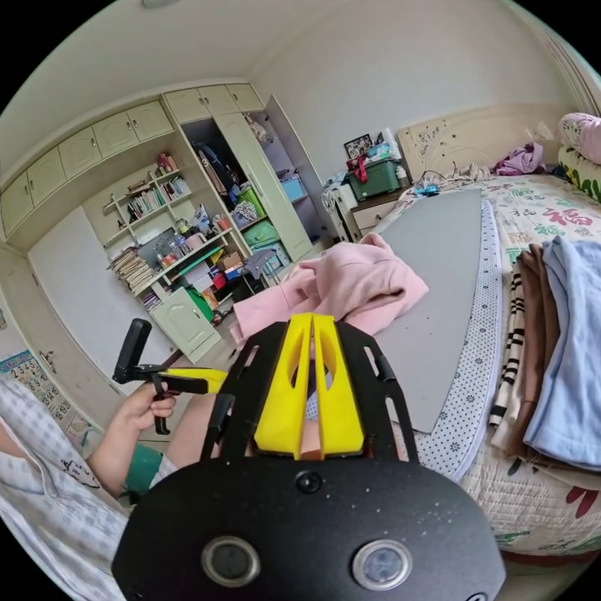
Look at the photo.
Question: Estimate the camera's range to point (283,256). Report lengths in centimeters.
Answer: Depth: 401.3 centimeters.

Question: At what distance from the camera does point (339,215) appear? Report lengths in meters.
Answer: Depth: 3.309 meters.

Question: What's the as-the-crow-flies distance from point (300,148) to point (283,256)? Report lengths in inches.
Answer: Looks like 88.9 inches.

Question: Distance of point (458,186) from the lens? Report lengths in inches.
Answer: I'd estimate 68.3 inches.

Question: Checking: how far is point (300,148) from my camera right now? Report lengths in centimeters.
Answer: 361.9 centimeters, roughly.

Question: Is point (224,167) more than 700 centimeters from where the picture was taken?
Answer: No

